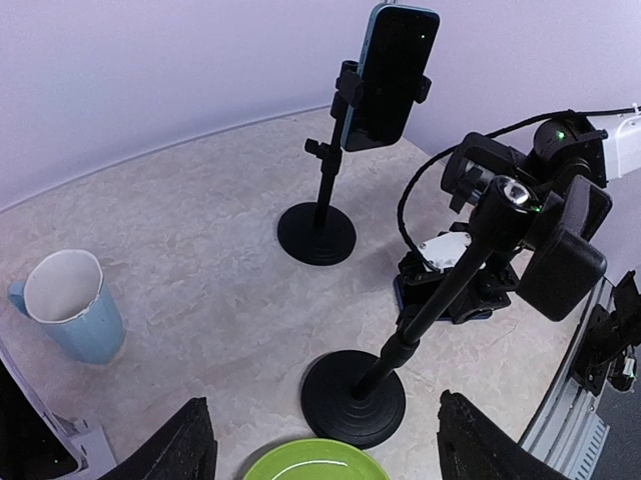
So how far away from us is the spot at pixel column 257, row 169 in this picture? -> Approximately 592 millimeters.
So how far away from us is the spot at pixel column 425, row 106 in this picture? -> Approximately 785 millimeters.
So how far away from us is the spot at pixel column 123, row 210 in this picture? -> Approximately 470 millimeters.
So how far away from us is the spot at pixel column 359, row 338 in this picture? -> Approximately 407 millimeters.
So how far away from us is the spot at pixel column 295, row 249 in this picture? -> Approximately 474 millimeters.
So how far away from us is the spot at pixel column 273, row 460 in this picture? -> Approximately 283 millimeters.
